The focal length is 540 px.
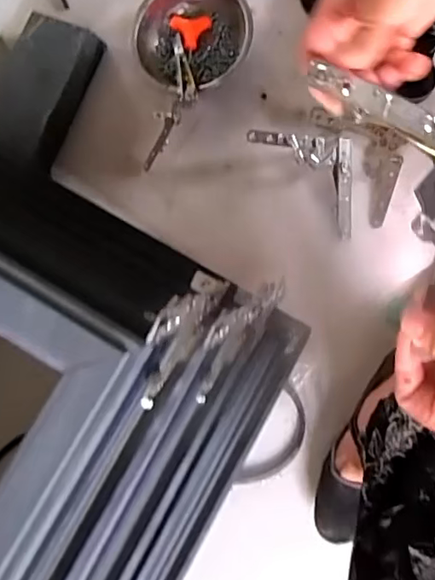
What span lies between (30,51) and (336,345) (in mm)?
613

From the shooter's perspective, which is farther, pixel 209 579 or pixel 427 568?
pixel 209 579

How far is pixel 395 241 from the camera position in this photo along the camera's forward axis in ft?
2.427

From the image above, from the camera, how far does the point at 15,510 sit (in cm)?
39.4

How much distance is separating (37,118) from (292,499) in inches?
24.74

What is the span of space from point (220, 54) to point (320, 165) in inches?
9.24

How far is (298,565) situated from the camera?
30.85 inches

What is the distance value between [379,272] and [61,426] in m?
0.486

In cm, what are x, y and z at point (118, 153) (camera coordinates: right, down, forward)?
(-14.4, -21.4, 83.3)

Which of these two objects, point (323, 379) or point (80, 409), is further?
point (323, 379)

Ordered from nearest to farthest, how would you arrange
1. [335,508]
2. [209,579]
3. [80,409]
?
[80,409] → [335,508] → [209,579]

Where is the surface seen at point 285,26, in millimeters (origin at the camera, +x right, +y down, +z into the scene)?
(104, -410, 774)

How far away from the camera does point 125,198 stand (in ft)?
2.682

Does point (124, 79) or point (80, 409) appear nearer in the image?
point (80, 409)

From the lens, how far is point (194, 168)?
2.619 feet

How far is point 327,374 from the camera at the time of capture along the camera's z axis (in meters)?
0.774

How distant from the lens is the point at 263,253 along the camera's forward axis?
76.5cm

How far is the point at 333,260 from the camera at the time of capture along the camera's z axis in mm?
748

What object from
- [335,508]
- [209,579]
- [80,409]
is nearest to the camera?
[80,409]

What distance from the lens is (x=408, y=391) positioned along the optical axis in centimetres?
34.9

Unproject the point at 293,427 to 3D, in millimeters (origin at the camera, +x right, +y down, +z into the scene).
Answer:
(113, 174, 790)

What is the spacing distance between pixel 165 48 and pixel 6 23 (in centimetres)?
25.8
